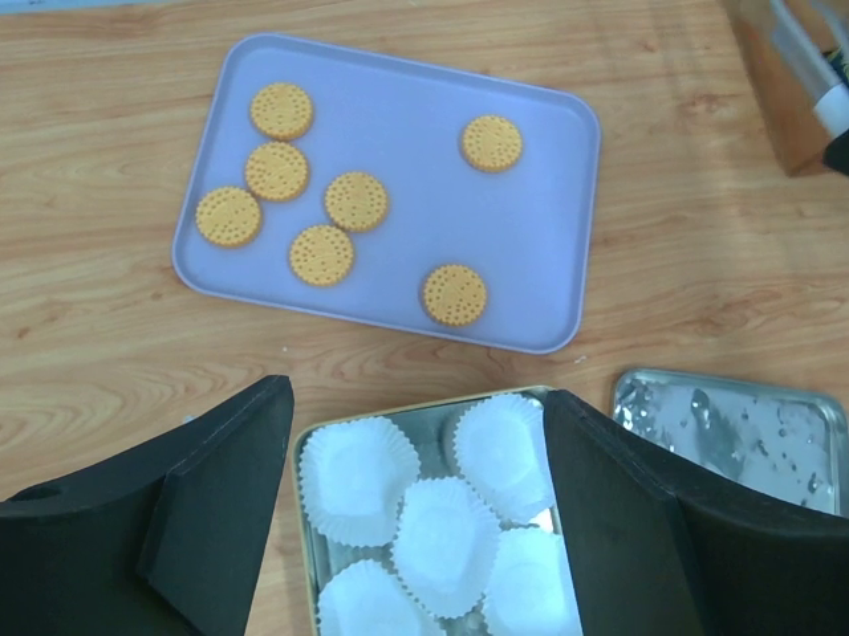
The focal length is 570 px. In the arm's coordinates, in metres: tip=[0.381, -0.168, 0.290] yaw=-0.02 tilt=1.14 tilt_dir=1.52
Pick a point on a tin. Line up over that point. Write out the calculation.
Tin: pixel (300, 464)
Where the gripper would land: (391, 446)
Gap right in the image ≈ -0.061 m
Gap up in the image ≈ -0.013 m
Image right, in the arm's axes = (cos(yaw), sin(yaw)) = (cos(-0.02), sin(-0.02)) = (1.000, -0.020)
Image up, in the arm's axes = (-sin(yaw), cos(yaw)) = (0.020, 1.000)
Move = gap right * image right + gap up * image up = -0.061 * (1.000, -0.020) + (-0.013) * (0.020, 1.000) = (-0.061, -0.012) m
Goal = tip + move = (0.381, -0.168) + (-0.061, -0.012) = (0.320, -0.180) m
Distance to move = sqrt((-0.061)^2 + (-0.012)^2) = 0.062 m
Lined up already (within 0.02 m)? 0.062 >= 0.02, so no
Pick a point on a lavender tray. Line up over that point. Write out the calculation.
Lavender tray: pixel (430, 199)
Where the gripper would land: (391, 446)
Gap right in the image ≈ 0.023 m
Gap up in the image ≈ 0.193 m
Image right, in the arm's axes = (cos(yaw), sin(yaw)) = (cos(-0.02), sin(-0.02)) = (1.000, -0.020)
Image up, in the arm's axes = (-sin(yaw), cos(yaw)) = (0.020, 1.000)
Move = gap right * image right + gap up * image up = 0.023 * (1.000, -0.020) + 0.193 * (0.020, 1.000) = (0.027, 0.193) m
Goal = tip + move = (0.381, -0.168) + (0.027, 0.193) = (0.408, 0.025) m
Distance to move = sqrt(0.027^2 + 0.193^2) = 0.195 m
Lined up already (within 0.02 m)? 0.195 >= 0.02, so no
